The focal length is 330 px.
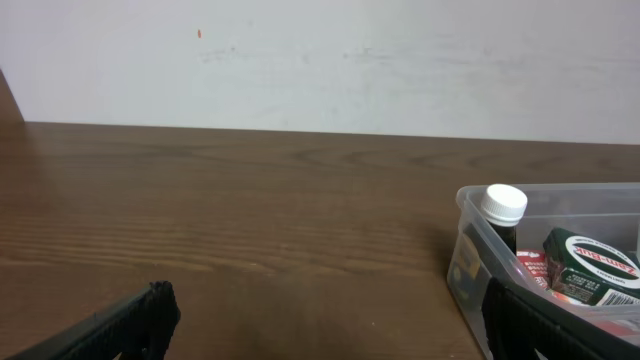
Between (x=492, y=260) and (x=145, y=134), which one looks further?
(x=145, y=134)

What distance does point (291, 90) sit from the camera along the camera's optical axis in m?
0.577

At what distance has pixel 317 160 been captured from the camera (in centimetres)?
52.5

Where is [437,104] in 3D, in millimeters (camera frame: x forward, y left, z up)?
(594, -209, 140)

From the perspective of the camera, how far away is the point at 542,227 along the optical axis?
312mm

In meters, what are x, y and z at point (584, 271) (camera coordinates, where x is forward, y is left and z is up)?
(0.248, -0.201, -0.070)

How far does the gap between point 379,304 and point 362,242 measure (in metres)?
0.082

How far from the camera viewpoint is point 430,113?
602mm

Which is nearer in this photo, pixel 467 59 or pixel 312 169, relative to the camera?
pixel 312 169

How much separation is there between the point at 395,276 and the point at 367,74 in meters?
0.369

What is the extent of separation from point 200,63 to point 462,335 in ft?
1.776

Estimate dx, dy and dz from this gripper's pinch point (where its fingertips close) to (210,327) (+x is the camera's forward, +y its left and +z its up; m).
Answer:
(0.171, 0.092, -0.087)

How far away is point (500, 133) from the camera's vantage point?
626 mm

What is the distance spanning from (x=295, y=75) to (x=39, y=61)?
1.422 ft

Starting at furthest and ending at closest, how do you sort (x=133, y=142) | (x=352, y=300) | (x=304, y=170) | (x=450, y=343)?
(x=133, y=142) → (x=304, y=170) → (x=352, y=300) → (x=450, y=343)

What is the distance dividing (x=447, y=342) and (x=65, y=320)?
1.032 ft

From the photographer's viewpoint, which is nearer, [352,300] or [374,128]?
[352,300]

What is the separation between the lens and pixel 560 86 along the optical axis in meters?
0.578

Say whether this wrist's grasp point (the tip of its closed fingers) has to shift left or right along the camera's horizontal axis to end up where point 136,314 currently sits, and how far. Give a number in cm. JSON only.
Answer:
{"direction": "left", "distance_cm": 4.2}

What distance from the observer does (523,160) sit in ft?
1.831

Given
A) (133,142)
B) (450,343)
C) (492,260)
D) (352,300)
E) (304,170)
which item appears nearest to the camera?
(492,260)

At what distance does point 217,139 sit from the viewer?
574 mm

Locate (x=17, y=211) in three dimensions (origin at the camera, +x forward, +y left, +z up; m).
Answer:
(0.381, 0.363, -0.037)

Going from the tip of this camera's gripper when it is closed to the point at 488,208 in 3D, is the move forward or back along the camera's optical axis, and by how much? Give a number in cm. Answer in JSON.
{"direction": "forward", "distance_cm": 15.2}

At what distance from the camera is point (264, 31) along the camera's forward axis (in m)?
0.524

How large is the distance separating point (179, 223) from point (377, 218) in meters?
0.235

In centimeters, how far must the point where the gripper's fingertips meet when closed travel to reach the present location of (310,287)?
22.2
